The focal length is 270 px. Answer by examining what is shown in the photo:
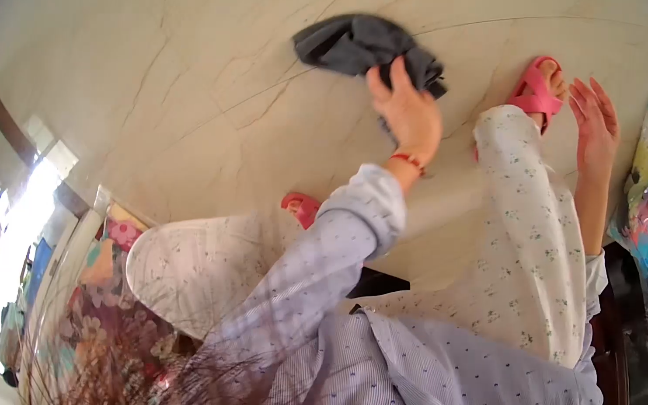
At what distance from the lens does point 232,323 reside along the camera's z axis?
20.8 cm

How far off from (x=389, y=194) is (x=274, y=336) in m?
0.190

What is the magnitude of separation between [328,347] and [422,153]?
248mm

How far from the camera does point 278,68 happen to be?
38.7 centimetres

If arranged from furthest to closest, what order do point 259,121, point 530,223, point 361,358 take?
point 259,121 > point 530,223 > point 361,358

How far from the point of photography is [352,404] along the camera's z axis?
0.483 ft

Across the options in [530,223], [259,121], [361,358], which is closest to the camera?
[361,358]

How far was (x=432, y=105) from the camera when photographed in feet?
1.071

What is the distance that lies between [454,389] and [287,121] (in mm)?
463

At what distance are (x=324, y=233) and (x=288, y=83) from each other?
0.875 feet

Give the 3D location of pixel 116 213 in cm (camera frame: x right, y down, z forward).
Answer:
(-70.2, 2.6, 71.7)

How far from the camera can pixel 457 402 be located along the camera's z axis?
0.485 ft

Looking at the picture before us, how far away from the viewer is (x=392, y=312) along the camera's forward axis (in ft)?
1.267

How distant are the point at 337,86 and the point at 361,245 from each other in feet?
0.829

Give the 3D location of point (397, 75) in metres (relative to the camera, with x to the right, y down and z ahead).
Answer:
(0.095, -0.169, 0.322)

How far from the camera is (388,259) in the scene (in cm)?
84.9

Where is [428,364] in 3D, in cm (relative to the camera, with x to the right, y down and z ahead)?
(8.6, 13.3, 18.3)

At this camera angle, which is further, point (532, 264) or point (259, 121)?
point (259, 121)

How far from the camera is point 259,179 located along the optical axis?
1.940 ft

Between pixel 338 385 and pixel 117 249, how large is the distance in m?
0.843

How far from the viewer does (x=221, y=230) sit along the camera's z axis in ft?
1.422

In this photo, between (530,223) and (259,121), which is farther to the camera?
(259,121)

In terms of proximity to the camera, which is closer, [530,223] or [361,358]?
[361,358]
